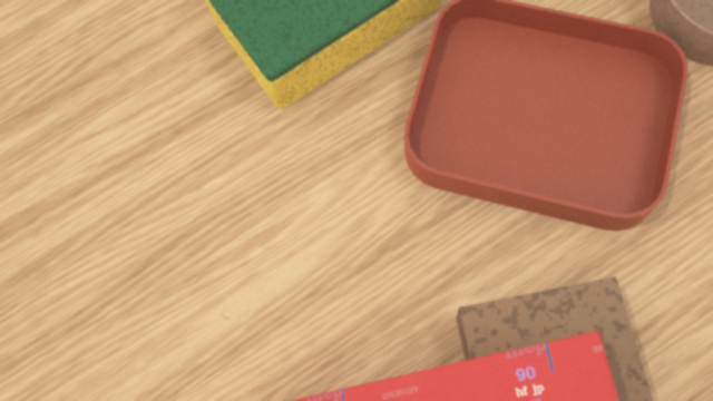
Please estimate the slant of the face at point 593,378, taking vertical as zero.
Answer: 75 deg
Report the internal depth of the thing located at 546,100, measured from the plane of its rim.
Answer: 0.7 inches
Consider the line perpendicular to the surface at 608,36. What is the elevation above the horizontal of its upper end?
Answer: 0 deg
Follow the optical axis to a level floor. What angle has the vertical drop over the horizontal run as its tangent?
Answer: 71 deg
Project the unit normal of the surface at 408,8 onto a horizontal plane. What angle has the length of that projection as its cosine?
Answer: 0 deg
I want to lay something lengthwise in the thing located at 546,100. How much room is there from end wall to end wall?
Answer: 4.4 inches
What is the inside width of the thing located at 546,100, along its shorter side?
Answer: 3.5 inches
